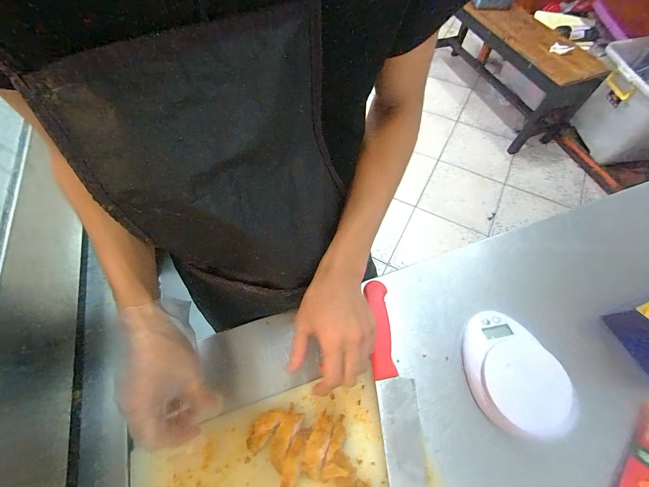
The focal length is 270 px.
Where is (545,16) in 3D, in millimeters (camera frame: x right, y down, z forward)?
(1287, -1320, 1597)

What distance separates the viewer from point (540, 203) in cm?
149.9

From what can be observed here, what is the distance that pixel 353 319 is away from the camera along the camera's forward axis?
11.71 inches

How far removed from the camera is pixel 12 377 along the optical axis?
0.950 feet

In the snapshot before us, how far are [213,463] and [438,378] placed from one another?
0.998 ft

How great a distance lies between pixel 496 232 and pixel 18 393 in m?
1.72

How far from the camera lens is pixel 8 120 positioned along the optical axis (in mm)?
394

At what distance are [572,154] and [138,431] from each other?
2.04 meters

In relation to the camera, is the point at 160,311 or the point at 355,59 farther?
the point at 160,311

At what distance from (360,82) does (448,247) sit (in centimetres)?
134.3

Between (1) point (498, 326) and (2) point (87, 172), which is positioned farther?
(1) point (498, 326)

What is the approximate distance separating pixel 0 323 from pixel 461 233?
1.63 m

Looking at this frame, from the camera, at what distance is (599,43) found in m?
1.52

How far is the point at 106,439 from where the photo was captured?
1.168 ft

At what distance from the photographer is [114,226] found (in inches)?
12.16

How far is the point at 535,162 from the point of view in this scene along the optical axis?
160.0 centimetres

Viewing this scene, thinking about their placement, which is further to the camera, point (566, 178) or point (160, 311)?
point (566, 178)

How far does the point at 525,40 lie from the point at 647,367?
6.081 ft

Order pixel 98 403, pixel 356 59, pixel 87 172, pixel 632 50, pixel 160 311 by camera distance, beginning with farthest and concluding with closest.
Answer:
1. pixel 632 50
2. pixel 98 403
3. pixel 160 311
4. pixel 356 59
5. pixel 87 172

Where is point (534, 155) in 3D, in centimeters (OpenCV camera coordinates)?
(123.2, -51.4, 160.6)

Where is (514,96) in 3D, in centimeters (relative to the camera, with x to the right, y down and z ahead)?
(126.7, -98.2, 182.9)

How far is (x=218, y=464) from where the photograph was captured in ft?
1.07

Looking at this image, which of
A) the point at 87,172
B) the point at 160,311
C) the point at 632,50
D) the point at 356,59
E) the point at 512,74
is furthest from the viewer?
the point at 512,74
